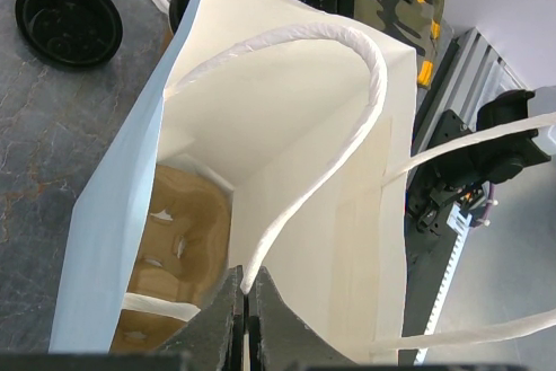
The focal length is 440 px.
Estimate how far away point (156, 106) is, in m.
0.16
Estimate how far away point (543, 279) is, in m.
0.69
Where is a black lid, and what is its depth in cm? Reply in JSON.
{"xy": [69, 21], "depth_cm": 40.8}
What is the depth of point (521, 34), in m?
0.73
